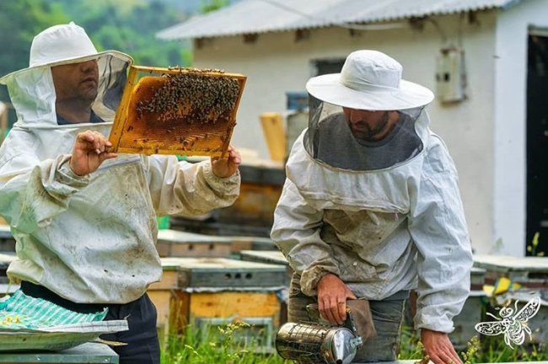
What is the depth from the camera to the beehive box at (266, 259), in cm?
1248.9
